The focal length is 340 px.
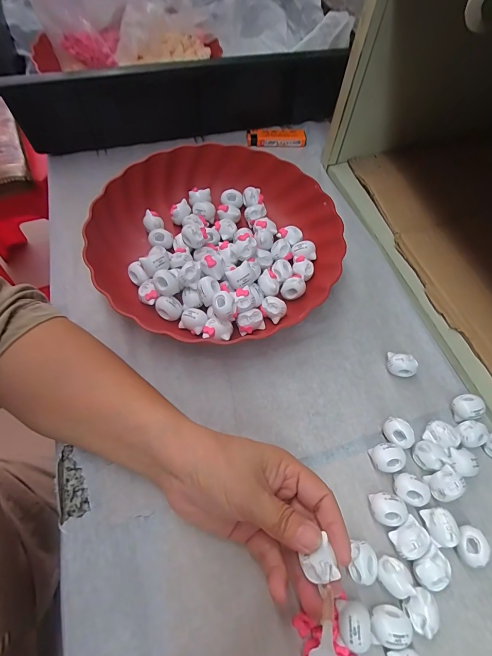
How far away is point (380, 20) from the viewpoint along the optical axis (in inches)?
12.65

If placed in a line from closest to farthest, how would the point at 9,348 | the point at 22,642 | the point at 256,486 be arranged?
the point at 256,486
the point at 9,348
the point at 22,642

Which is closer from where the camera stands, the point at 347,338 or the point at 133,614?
the point at 133,614

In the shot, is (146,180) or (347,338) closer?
(347,338)

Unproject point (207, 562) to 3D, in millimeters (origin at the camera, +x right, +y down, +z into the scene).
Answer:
(-28, 169, 244)

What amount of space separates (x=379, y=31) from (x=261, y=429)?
1.292ft

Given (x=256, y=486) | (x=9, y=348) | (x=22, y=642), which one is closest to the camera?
(x=256, y=486)

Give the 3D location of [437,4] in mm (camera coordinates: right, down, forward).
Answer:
(185, -311, 326)

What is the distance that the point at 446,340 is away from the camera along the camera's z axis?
33.6 cm

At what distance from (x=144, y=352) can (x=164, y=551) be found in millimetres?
161

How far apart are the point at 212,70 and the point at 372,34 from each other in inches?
6.93

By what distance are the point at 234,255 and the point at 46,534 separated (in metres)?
0.370

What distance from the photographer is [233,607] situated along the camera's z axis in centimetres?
23.4

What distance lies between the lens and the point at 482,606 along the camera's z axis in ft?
0.792

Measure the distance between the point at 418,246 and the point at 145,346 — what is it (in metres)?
0.316

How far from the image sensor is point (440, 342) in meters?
0.338

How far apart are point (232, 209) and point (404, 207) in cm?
21.1

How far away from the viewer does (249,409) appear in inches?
11.71

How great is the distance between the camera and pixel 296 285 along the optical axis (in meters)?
0.333

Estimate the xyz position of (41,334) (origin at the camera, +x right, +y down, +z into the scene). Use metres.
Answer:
(-0.159, 0.005, 0.265)

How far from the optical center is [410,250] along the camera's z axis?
38.1cm

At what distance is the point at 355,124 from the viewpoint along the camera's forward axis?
16.11 inches

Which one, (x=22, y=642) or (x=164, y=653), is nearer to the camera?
(x=164, y=653)
